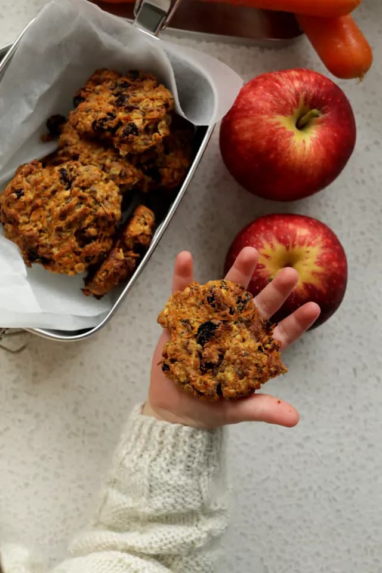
### Give your best guess for how wide the oatmeal cookie at (218, 341) is. Tell me briefly.
About 6.3 cm, judging by the image.

### Can I get the width of the carrot at (339, 45)? Tell me briefly.
Around 2.9 cm across.

### Any idea how wide the red apple at (288, 134) is? Answer in a sentence.
I'd estimate 7.7 cm.

